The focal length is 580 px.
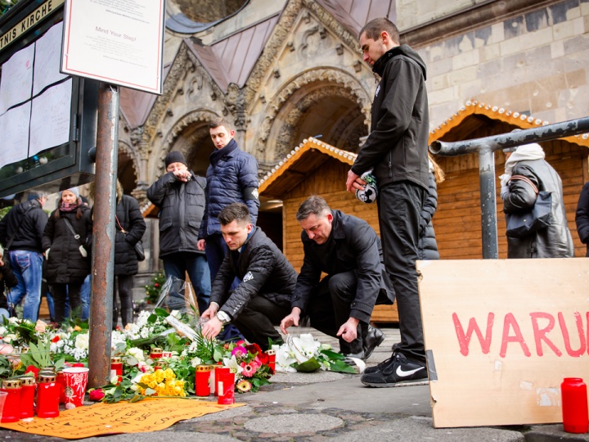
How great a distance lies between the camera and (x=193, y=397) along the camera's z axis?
315 centimetres

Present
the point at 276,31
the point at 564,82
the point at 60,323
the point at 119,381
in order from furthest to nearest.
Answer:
the point at 276,31
the point at 564,82
the point at 60,323
the point at 119,381

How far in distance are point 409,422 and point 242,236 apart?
2473 mm

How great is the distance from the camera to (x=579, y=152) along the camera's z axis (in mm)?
8034

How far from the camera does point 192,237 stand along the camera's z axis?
6131 millimetres

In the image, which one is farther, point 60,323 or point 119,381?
point 60,323

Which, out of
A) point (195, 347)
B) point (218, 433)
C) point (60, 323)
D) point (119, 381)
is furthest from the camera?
point (60, 323)

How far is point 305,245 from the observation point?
15.2ft

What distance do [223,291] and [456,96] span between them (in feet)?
24.6

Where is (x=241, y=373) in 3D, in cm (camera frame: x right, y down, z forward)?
(-31, 91, 348)

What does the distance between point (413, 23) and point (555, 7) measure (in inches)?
108

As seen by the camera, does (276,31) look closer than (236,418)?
No

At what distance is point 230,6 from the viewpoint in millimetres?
24187

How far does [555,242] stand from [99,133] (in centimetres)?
362

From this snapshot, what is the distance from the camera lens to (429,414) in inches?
97.2

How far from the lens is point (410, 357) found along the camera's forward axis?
10.3ft

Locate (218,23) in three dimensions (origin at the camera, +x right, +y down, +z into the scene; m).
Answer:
(-2.53, -6.57, 19.44)

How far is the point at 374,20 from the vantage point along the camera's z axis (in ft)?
11.6

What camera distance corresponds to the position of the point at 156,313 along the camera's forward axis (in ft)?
15.8

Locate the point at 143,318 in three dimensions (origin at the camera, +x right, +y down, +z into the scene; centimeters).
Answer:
(-126, 81, 490)

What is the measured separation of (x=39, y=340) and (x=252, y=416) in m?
2.29

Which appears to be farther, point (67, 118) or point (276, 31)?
point (276, 31)

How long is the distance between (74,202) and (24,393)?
516 centimetres
